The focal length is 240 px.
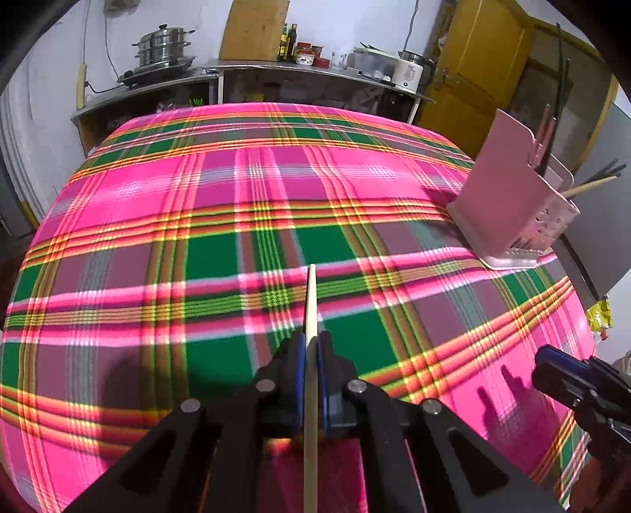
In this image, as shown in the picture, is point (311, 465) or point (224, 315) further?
point (224, 315)

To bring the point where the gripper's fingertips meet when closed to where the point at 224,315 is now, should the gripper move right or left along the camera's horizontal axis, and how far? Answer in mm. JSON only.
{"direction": "left", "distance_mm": 50}

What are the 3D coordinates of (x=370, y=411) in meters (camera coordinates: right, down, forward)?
(0.018, 0.042, 0.065)

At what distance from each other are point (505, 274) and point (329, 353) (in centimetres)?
23.1

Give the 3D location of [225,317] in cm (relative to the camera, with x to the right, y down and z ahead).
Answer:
(-4.9, 2.3, 12.9)

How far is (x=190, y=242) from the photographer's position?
0.506 ft

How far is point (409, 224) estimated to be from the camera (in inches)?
8.18

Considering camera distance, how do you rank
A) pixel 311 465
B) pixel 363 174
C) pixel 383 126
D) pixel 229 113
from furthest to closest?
pixel 383 126 → pixel 229 113 → pixel 363 174 → pixel 311 465

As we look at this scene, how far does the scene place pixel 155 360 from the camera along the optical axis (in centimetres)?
10.6

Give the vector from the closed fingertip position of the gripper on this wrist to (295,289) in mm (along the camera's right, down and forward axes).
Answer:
(-10, -27, 18)

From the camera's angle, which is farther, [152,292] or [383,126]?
[383,126]

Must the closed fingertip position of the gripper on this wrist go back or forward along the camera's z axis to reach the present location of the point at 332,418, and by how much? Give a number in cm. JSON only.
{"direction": "back", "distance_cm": 6.5}

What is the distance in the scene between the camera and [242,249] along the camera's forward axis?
159 mm

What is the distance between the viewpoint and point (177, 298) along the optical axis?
129mm

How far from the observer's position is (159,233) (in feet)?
0.502

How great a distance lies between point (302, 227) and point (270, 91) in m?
1.362

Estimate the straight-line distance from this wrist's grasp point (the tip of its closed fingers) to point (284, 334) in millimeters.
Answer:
15

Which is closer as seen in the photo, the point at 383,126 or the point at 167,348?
the point at 167,348

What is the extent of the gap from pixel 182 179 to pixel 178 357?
16.8 centimetres

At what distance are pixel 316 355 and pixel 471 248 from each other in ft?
0.680

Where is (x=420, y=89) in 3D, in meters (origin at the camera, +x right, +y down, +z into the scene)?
(0.599, -1.037, 0.947)

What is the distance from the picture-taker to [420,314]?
0.502ft

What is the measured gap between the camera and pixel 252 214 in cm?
17.9

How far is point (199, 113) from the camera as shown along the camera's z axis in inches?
12.60

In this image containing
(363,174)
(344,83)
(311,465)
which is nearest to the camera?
(311,465)

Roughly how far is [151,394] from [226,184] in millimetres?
177

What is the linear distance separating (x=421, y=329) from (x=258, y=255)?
0.389 ft
